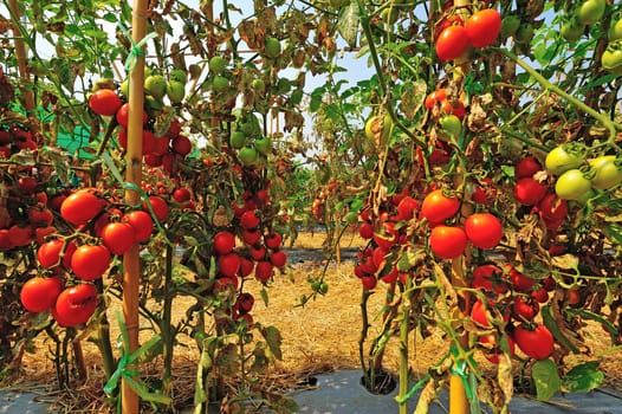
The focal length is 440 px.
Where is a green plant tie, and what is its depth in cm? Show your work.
Pixel: (133, 372)
Edges: (117, 312), (141, 399)
Size in pixels = sqrt((141 - 117)**2 + (399 - 312)**2) = 90 px
True size ~ 13.5 cm
Distance = focal length * true size / size in pixels = 440 * 13.5 / 90 = 66.0 cm
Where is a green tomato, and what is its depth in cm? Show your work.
Pixel: (564, 157)
Edges: (545, 166), (584, 148)
Size in pixels = sqrt((584 - 545)**2 + (166 - 148)**2) = 43 px
True size ~ 5.5 cm
Distance = focal length * true size / size in pixels = 440 * 5.5 / 43 = 56.3 cm
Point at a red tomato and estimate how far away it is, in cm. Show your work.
Pixel: (76, 305)
Edges: (58, 322), (95, 288)
Size in pixels = sqrt((95 - 58)**2 + (322 - 288)**2) = 50 px
True size ~ 7.1 cm
Distance = focal length * true size / size in pixels = 440 * 7.1 / 50 = 62.5 cm
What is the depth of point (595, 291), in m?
0.836
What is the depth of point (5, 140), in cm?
81.6
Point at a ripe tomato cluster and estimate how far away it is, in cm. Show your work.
Pixel: (82, 253)
Edges: (41, 311), (153, 196)
Size in pixels = sqrt((153 - 41)**2 + (311 - 196)**2) = 161 px
True size ~ 22.8 cm
Distance = focal length * true size / size in pixels = 440 * 22.8 / 161 = 62.3 cm
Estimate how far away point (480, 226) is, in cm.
57.4
